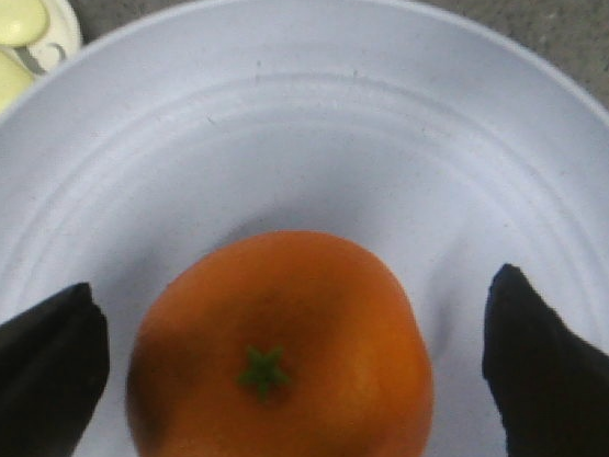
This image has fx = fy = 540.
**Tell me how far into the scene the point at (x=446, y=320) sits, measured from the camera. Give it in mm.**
168 millimetres

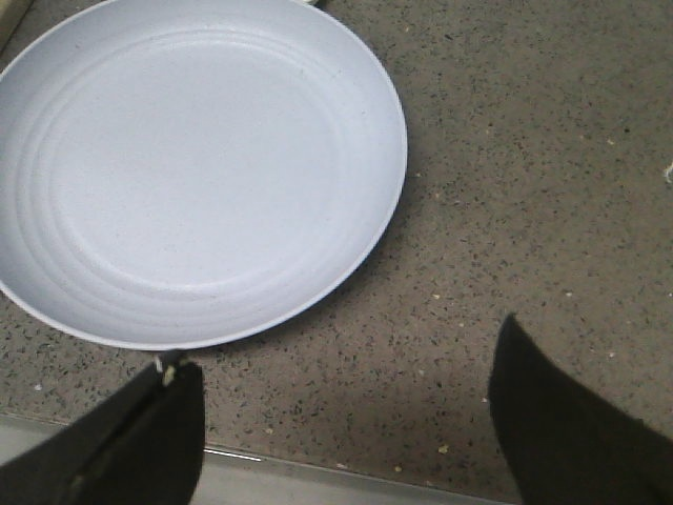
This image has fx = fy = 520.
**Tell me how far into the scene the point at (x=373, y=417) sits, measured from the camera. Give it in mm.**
239 millimetres

